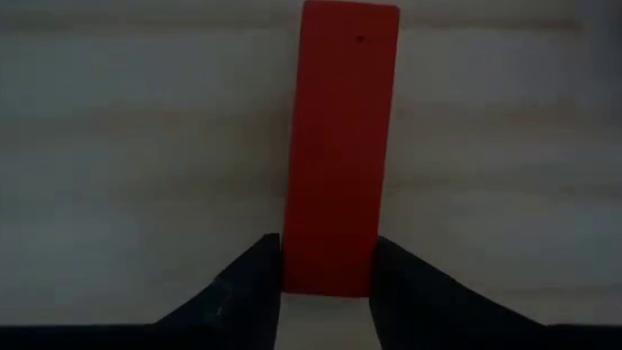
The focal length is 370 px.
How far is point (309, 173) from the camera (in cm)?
9.3
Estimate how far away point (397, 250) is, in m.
0.09
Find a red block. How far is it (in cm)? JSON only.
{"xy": [349, 30], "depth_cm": 8.9}
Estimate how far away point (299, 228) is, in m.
0.10
